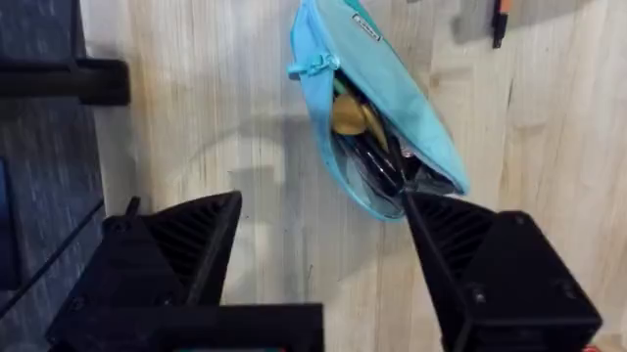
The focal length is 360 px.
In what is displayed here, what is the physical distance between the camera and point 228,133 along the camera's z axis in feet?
1.280

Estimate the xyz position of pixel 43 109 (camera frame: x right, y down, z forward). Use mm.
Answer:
(-920, -209, 1200)

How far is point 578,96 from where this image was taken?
0.392 metres

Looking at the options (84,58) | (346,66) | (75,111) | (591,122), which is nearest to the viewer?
(346,66)

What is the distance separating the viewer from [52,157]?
1.236 meters

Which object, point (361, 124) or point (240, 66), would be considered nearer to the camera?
point (361, 124)

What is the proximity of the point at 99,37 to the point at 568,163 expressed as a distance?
0.527 m

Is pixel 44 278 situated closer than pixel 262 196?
No

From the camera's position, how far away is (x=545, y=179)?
1.353ft

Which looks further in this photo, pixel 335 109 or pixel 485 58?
pixel 485 58

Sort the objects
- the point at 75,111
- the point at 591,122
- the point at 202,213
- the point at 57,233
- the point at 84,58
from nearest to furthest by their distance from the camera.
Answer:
the point at 202,213 → the point at 84,58 → the point at 591,122 → the point at 75,111 → the point at 57,233

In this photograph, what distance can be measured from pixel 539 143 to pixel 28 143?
1485 millimetres

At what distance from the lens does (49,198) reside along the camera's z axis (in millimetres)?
1265

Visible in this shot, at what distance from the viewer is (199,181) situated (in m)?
0.401

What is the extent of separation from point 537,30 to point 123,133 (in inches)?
17.83

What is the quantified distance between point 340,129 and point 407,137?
0.063 meters

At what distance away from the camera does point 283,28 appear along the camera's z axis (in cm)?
36.9

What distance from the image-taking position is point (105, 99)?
36.9 cm

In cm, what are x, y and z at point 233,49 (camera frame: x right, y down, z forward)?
(-8.7, -12.7, 37.2)

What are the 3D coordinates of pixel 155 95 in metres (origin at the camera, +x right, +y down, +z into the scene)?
(-0.172, -0.080, 0.379)

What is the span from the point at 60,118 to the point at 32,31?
27.8 cm

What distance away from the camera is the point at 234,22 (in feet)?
1.201
